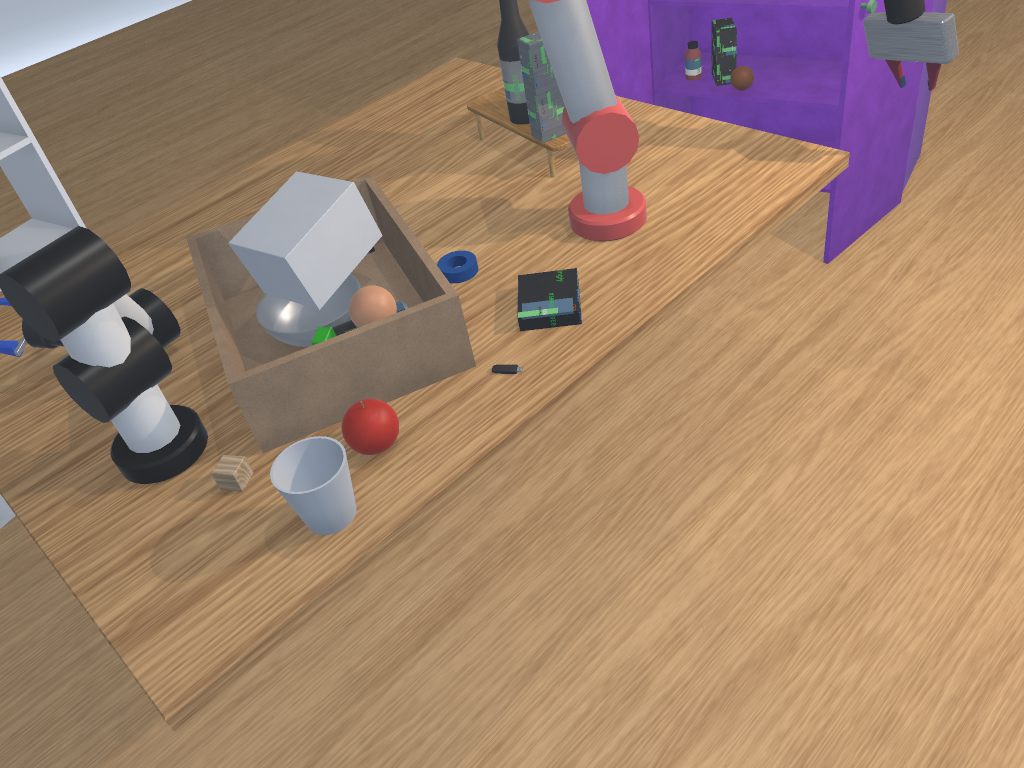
<question>What's the camera's distance to the box at x=549, y=300?</question>
<answer>120 cm</answer>
<question>Along the viewing direction, how far away is the cup at x=311, y=472?</question>
<answer>100 cm</answer>
<question>Measure how far pixel x=107, y=377 and the box at x=549, y=300 are from each other.</question>
<answer>57 cm</answer>
<question>Let me know the depth of the plug at x=506, y=369.</question>
<answer>114 cm</answer>
<question>Range to pixel x=750, y=187?</question>
<answer>139 cm</answer>
<question>How far does the plug at x=506, y=369 sit from the cup at x=311, y=472?</question>
<answer>29 cm</answer>
<question>the camera and pixel x=689, y=290 less than 71 cm apart?</question>
<answer>no</answer>
<question>What's the length of the vector from pixel x=240, y=350 to pixel x=689, y=290?</question>
<answer>66 cm</answer>
